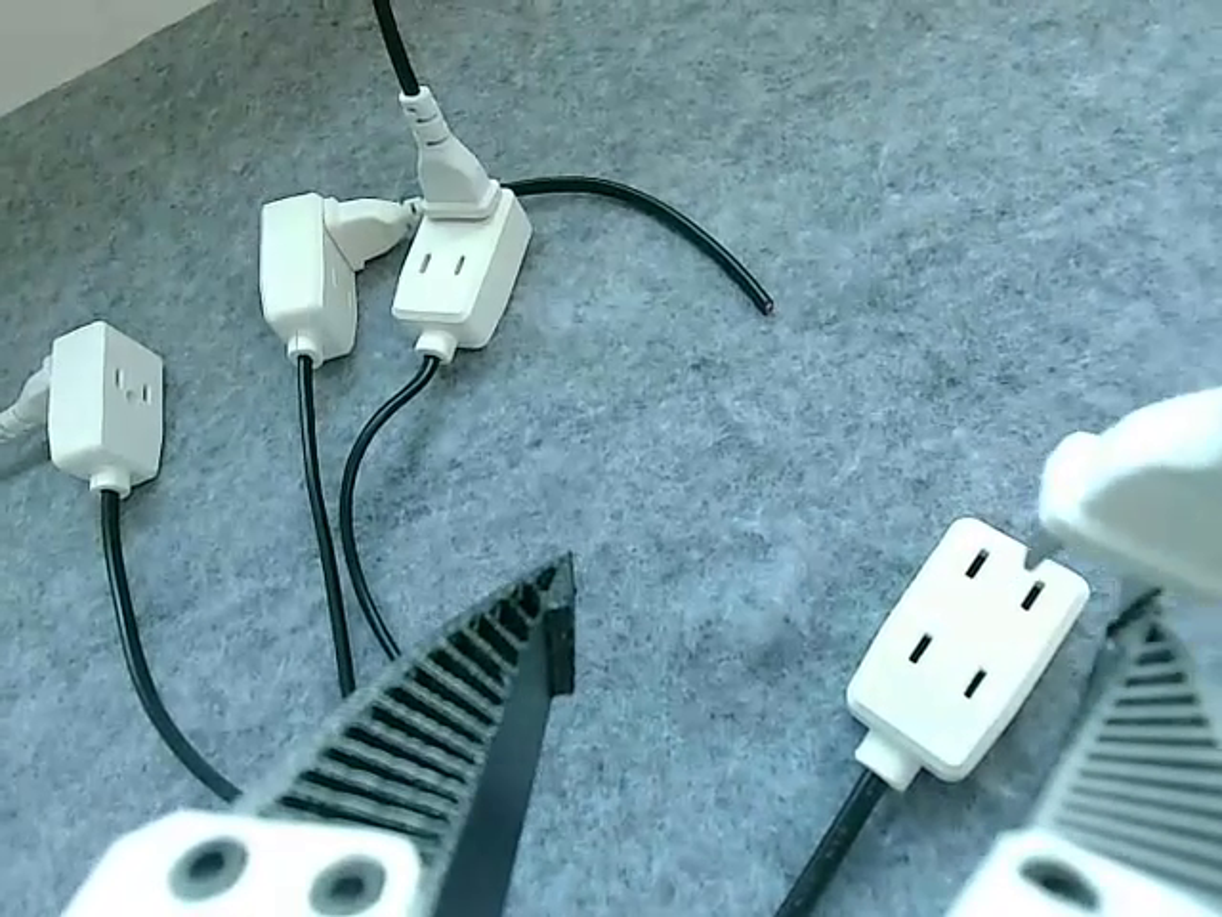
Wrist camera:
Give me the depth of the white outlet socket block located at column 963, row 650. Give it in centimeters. The camera is separated from the white outlet socket block located at column 963, row 650 by 17.5 cm.
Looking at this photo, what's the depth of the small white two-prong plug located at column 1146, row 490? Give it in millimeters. The distance from the camera to the small white two-prong plug located at column 1146, row 490 is 90 mm.
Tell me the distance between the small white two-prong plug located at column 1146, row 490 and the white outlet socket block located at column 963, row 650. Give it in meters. The direct distance between the small white two-prong plug located at column 1146, row 490 and the white outlet socket block located at column 963, row 650 works out to 0.094 m.
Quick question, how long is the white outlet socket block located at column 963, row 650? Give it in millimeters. End to end, the white outlet socket block located at column 963, row 650 spans about 49 mm.
